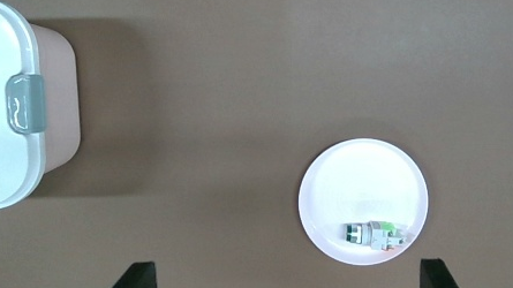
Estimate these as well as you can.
Prompt: Does the small white plate measure less than 14 centimeters from side to side?
Response: nope

Prompt: Camera distance of the small white plate? Use a full sentence.
Response: The small white plate appears at a camera distance of 64.2 centimeters.

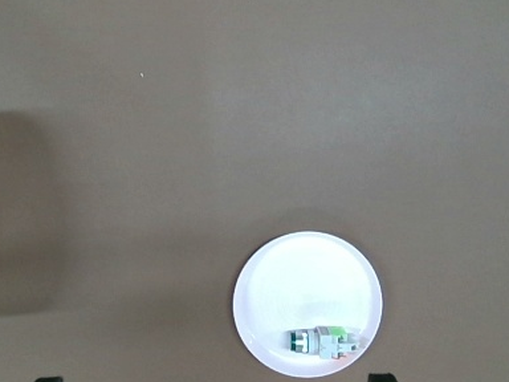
Prompt: Camera distance of the small white plate? Use a full sentence.
Response: The small white plate appears at a camera distance of 64.1 centimeters.

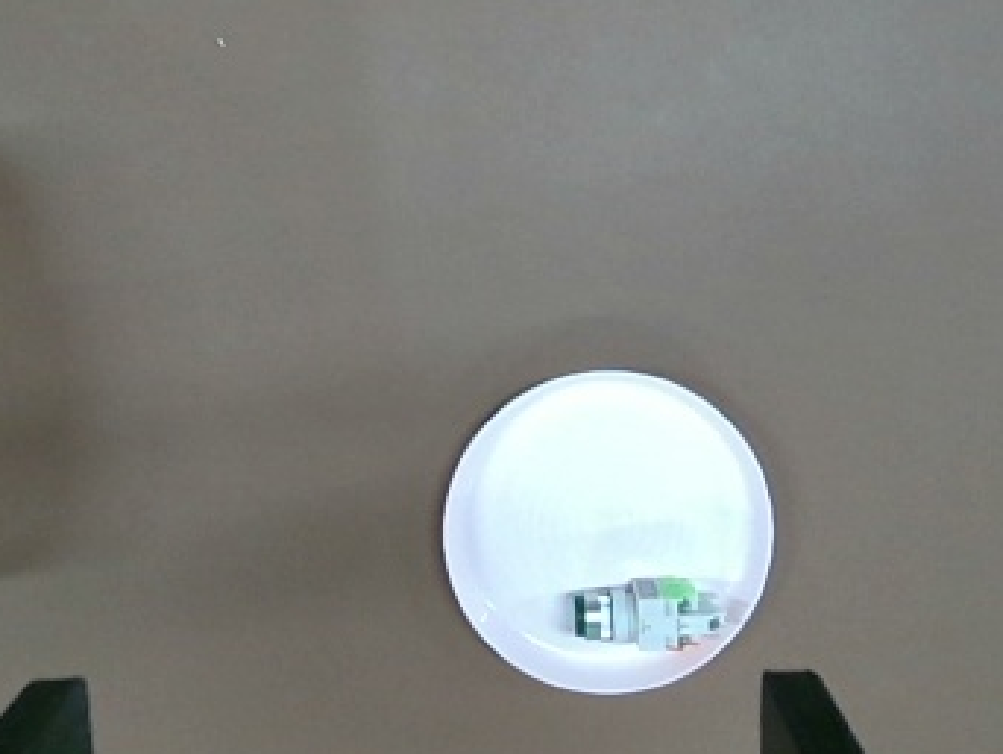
Prompt: Camera distance of the small white plate? Use a full sentence.
Response: The small white plate appears at a camera distance of 64.1 centimeters.

